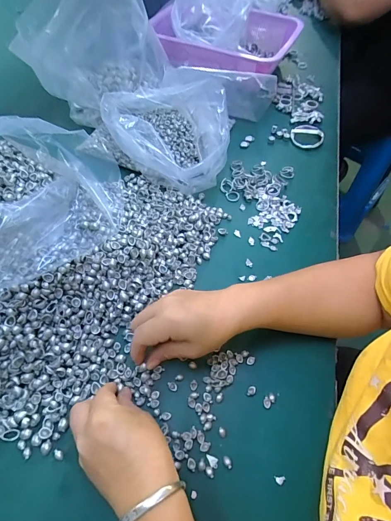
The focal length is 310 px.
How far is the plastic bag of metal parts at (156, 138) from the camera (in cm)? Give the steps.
Opposite edges: (98, 130), (229, 130)
Actual span ~ 21.7 cm
Apparent span = 229 - 98 = 131 px
Depth = focal length * actual span / apparent span = 310 * 21.7 / 131 = 51.4 cm
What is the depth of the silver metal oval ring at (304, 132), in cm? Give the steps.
Opposite edges: (289, 137), (324, 137)
Actual span ~ 6.3 cm
Apparent span = 324 - 289 = 35 px
Depth = focal length * actual span / apparent span = 310 * 6.3 / 35 = 55.8 cm
